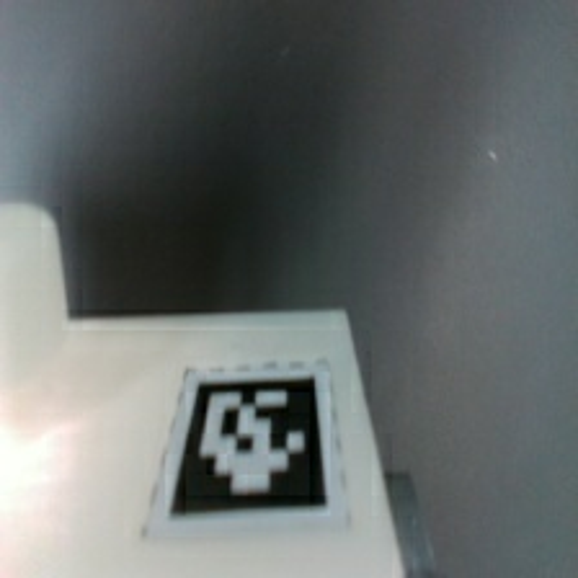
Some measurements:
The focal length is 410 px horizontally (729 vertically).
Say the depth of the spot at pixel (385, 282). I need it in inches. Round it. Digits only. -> 5
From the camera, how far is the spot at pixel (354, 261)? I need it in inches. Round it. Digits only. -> 5
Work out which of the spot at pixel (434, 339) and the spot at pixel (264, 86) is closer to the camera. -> spot at pixel (264, 86)
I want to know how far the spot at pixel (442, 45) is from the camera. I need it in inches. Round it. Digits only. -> 5
